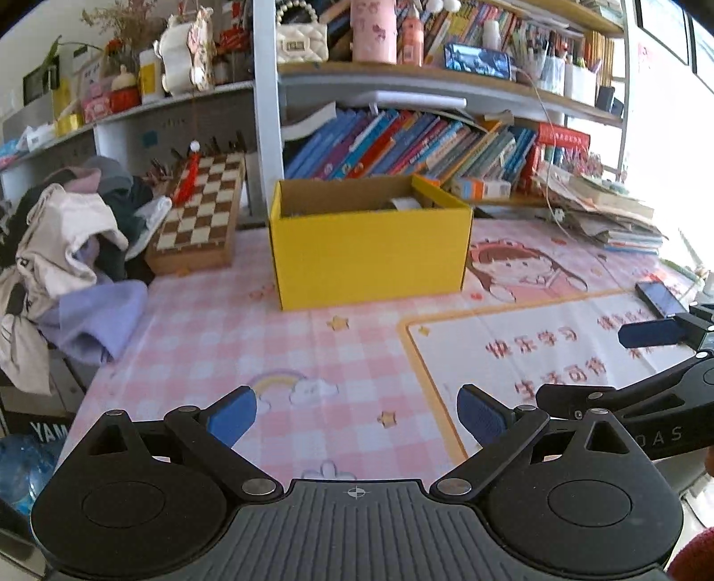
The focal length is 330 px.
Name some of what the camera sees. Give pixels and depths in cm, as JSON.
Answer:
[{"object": "chessboard", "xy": [199, 210], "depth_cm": 51.0}, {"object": "pink checked mat", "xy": [268, 340], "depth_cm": 35.7}, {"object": "yellow container", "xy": [371, 255], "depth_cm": 37.8}]

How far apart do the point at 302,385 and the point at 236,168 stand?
0.473 metres

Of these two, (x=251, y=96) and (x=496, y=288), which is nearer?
(x=496, y=288)

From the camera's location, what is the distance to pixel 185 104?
0.695m

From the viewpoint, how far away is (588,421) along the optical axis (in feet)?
0.245

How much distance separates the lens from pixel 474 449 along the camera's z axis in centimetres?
24.0

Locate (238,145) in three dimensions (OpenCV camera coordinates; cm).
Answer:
(-30.9, -42.0, 74.8)

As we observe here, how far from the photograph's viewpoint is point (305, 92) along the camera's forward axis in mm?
732

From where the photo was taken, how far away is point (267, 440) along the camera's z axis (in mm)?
249

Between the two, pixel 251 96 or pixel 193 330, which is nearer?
pixel 193 330

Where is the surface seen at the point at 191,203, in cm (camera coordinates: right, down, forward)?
(-29.6, -18.7, 51.9)

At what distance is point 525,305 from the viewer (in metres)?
0.410

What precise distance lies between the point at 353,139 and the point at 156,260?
46.5 centimetres

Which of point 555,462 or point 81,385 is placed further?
point 81,385

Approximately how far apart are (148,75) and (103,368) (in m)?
0.584

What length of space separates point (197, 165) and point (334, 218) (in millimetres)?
398

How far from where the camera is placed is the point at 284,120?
762 millimetres

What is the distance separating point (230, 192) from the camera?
53.6 cm
